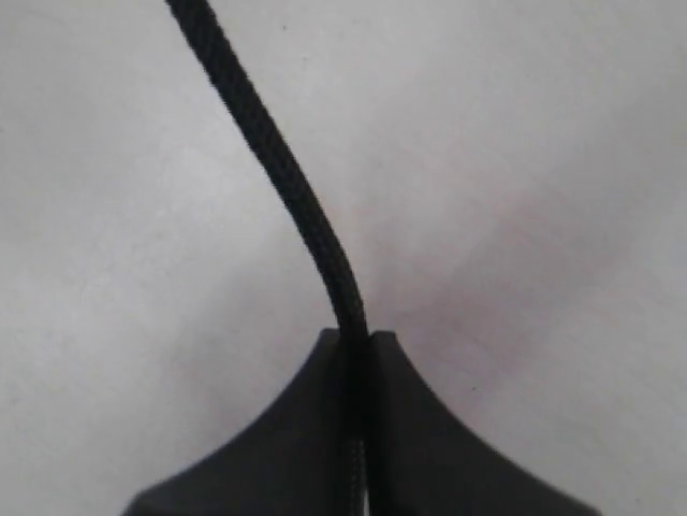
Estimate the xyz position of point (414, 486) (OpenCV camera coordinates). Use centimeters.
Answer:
(0.8, 2.8, 6.0)

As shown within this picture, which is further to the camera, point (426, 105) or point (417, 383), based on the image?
point (426, 105)

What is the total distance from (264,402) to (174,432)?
2.6 centimetres

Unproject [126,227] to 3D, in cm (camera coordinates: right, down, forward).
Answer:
(-5.7, -0.2, 14.1)

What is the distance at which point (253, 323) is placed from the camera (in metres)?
0.14

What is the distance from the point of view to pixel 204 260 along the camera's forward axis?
0.14m

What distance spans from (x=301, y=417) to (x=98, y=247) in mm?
89

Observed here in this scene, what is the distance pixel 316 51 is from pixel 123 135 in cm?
5.5

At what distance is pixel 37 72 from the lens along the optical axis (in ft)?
0.45

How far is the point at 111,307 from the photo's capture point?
143 mm

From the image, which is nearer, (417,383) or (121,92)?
(417,383)

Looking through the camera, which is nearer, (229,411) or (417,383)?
(417,383)

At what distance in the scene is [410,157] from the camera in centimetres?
14.1

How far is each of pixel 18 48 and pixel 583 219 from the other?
154mm

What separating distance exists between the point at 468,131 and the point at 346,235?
0.139 ft

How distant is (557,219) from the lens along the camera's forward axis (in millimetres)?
143

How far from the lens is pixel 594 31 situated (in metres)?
0.14

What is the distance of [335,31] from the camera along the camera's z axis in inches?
5.41

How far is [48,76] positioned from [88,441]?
0.320 ft

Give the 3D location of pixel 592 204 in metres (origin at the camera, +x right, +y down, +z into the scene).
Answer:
(0.067, -0.008, 0.143)

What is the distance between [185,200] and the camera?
0.461 feet
